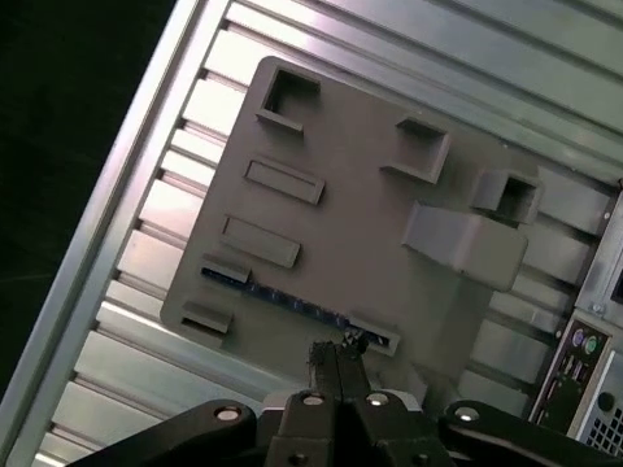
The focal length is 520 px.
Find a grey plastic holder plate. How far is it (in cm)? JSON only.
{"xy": [296, 256], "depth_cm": 36.5}
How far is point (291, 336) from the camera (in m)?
0.36
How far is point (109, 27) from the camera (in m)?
1.20
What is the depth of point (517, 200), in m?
0.35
